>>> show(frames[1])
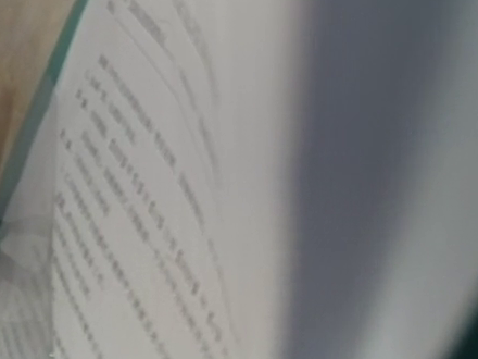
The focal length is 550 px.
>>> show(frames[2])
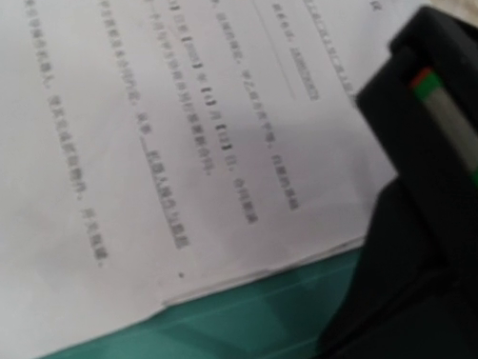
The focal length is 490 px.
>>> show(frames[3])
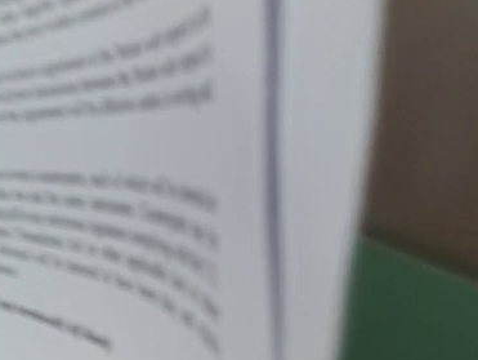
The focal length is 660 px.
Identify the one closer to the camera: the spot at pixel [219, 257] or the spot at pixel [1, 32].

spot at pixel [219, 257]

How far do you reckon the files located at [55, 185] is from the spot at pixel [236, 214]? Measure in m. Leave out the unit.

0.049

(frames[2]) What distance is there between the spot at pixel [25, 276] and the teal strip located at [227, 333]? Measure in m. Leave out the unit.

0.070

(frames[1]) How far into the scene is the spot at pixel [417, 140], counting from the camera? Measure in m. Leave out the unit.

0.098

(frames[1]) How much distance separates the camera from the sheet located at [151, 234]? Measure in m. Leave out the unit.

0.153

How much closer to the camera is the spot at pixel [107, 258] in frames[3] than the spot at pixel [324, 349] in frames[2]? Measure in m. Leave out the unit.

0.028

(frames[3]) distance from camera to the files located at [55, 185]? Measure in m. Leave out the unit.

0.136

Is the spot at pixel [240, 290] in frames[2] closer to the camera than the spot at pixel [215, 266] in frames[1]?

no

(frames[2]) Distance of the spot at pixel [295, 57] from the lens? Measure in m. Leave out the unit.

0.198

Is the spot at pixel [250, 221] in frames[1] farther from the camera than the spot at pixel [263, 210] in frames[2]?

no

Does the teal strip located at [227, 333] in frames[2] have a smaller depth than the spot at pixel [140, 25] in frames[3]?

no

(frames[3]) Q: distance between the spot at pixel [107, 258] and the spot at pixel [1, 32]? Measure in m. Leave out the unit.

0.059

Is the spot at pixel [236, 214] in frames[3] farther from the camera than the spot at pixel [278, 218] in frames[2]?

no

